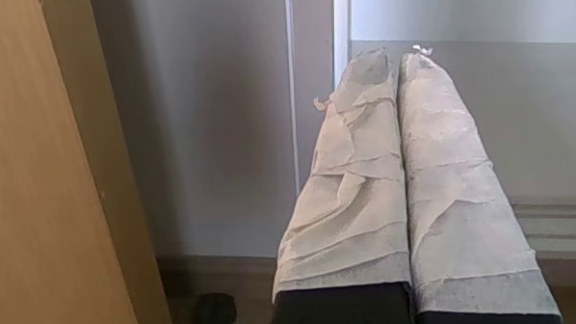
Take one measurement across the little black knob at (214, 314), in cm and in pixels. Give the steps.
Actual span ≈ 6.7 cm
Edge pixels: (190, 314), (237, 314)
Apparent span = 237 − 190 = 47 px
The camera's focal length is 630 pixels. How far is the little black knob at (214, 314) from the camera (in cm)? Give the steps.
Distance = focal length × actual span / apparent span = 630 × 6.7 / 47 = 89.8 cm
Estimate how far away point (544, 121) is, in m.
1.129
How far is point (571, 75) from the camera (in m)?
1.238
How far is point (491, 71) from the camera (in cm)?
125.8
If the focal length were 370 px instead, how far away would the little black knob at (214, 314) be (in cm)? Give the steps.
Distance = focal length × actual span / apparent span = 370 × 6.7 / 47 = 52.7 cm
